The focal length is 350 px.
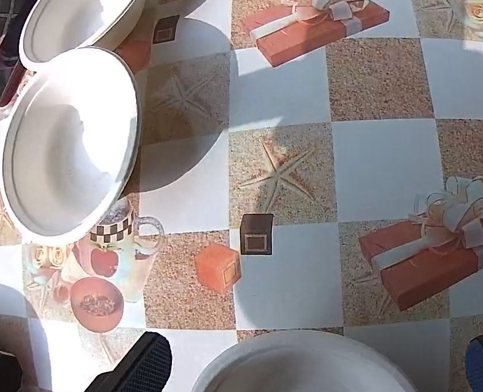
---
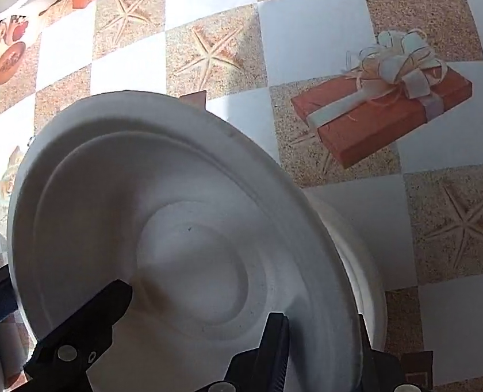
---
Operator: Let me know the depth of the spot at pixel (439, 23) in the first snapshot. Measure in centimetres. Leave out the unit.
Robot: 20.9
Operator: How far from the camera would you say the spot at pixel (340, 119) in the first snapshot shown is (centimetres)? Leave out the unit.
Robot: 21.7
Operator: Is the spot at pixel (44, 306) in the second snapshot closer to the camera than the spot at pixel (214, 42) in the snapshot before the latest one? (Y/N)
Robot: Y.
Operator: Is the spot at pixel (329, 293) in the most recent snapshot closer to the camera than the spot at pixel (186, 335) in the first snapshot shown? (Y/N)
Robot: Y.
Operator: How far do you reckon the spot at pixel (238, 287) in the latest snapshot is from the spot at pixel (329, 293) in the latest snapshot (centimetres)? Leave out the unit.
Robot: 6.4
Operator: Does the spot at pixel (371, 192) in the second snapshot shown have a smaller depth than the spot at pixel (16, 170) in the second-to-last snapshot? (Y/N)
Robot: Y.
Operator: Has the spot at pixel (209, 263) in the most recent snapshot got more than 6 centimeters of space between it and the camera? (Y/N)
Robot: Y.
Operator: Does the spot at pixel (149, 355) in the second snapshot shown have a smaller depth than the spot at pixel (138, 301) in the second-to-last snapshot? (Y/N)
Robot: Y.
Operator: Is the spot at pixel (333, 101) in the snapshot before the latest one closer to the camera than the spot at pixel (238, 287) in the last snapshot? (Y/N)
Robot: N.
